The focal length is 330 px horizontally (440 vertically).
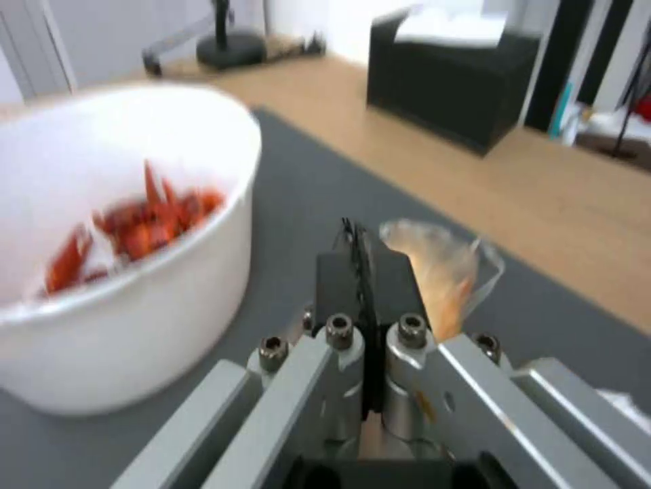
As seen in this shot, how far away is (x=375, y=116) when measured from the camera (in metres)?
0.51

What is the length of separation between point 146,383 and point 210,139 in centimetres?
17.6

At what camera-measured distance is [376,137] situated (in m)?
0.47

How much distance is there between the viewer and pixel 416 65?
443 millimetres

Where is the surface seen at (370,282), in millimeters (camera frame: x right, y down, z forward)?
(15, 10, 111)

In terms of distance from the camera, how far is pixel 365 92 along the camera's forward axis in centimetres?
57.1

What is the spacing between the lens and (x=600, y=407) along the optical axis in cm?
6.4

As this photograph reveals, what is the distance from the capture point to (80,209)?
305mm

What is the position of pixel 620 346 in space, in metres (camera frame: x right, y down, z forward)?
(0.224, 0.060, 0.249)

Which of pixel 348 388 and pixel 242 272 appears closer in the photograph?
pixel 348 388

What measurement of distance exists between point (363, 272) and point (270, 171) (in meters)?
0.31

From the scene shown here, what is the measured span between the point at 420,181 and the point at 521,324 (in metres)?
0.18

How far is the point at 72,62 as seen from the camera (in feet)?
2.61

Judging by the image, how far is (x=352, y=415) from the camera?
0.309ft

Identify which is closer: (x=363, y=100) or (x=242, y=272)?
(x=242, y=272)

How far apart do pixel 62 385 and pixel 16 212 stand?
0.16 metres

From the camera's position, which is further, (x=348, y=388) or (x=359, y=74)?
(x=359, y=74)

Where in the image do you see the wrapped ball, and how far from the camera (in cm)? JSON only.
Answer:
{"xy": [440, 272], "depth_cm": 21.4}
